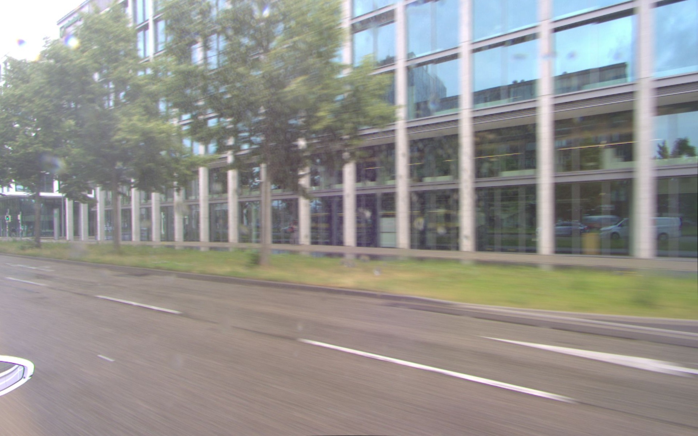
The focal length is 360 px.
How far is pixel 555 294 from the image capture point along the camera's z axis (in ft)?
24.4

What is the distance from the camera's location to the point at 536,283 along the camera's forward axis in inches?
333

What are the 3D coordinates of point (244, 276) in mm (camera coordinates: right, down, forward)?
(-2991, 1420, 10149)

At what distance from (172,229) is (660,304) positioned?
4238cm

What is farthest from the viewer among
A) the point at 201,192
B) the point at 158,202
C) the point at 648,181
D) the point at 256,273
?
the point at 158,202

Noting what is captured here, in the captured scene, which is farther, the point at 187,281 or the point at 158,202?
the point at 158,202

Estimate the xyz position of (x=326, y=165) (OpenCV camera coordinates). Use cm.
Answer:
(-83, -208, 1298)

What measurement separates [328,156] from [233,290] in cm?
571

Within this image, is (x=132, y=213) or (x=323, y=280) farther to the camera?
(x=132, y=213)

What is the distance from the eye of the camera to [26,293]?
8.06 metres

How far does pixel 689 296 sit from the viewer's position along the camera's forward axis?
712 centimetres

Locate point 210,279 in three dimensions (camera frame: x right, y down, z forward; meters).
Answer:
(-4.10, 1.56, 10.50)

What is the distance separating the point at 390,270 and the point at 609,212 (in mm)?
13093

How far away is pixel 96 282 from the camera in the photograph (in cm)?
976

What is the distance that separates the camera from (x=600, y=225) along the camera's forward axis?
57.9ft

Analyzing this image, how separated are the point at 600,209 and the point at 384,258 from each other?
37.6ft

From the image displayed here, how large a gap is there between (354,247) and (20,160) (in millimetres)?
21442

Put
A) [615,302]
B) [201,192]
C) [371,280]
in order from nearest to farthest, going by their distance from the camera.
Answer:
[615,302]
[371,280]
[201,192]

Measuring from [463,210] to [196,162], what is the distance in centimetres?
1443

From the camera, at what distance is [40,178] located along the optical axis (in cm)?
2271

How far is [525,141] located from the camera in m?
19.4

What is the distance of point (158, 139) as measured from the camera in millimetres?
15542
